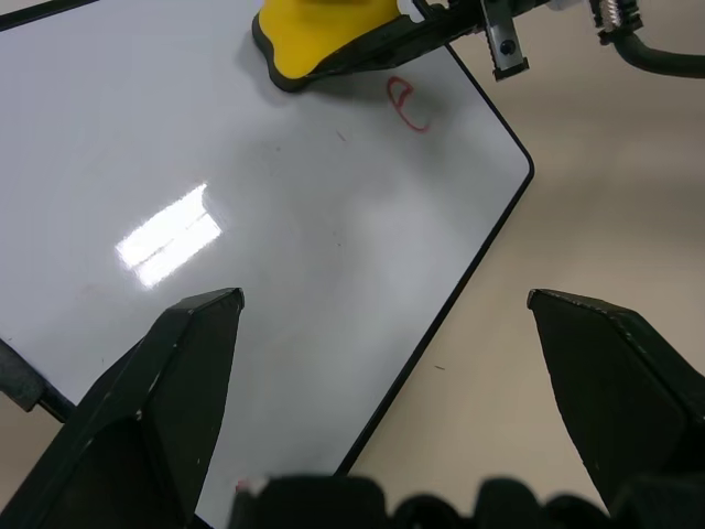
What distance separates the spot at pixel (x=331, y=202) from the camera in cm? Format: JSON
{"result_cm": 19.9}
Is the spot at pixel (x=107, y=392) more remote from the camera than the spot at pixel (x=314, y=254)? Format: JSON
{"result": false}
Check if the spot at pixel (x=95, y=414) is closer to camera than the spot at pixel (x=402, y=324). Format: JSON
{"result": true}
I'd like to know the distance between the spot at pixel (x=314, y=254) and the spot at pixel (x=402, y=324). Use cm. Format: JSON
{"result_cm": 5.5}
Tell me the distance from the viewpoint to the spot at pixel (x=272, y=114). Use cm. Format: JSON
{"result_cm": 19.4}
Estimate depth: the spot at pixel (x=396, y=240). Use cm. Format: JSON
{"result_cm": 21.4}
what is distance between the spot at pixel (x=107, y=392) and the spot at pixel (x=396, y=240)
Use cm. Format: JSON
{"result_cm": 16.6}
